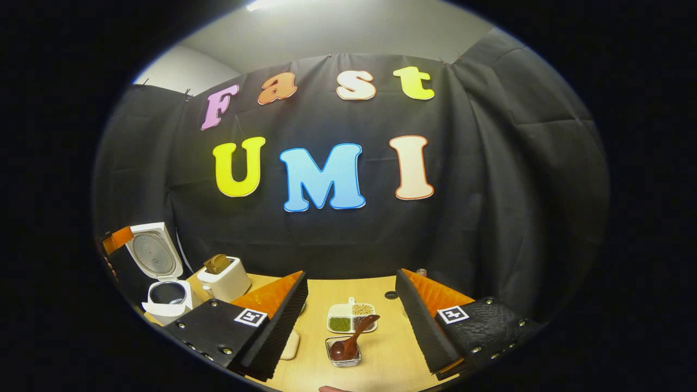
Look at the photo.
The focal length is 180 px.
Where along the depth axis is pixel [454, 255], counting from the camera? In inches, please. Tell me briefly.
From where the picture was taken, pixel [454, 255] is about 26.3 inches away.
please estimate depth for pixel [390, 326]
In inches, please. Tell me briefly.
The depth of pixel [390, 326] is 15.2 inches.
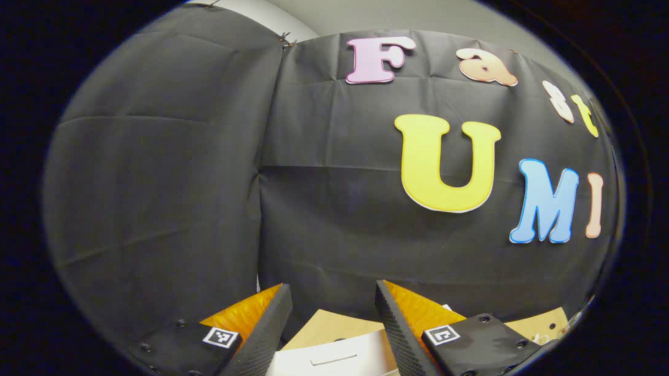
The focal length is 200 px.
Where along the depth axis is pixel [193, 92], counting from the camera? In inches, please. Tell me briefly.
From where the picture was taken, pixel [193, 92] is about 17.3 inches away.
please estimate depth for pixel [341, 99]
In inches, please. Tell me briefly.
The depth of pixel [341, 99] is 26.0 inches.
